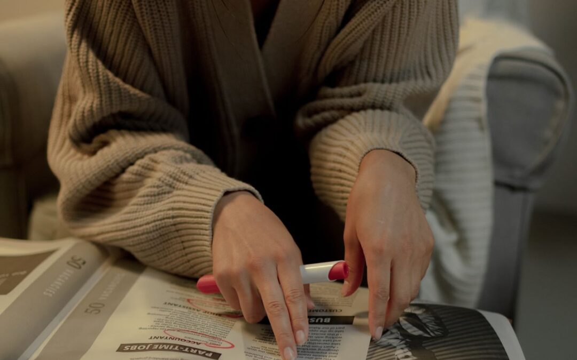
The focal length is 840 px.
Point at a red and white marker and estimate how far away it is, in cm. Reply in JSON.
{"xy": [305, 274], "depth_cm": 77.1}
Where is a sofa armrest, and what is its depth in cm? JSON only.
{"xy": [520, 158], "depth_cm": 116.1}
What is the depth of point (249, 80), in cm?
96.5
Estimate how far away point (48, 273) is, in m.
0.83
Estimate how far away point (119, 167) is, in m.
0.87
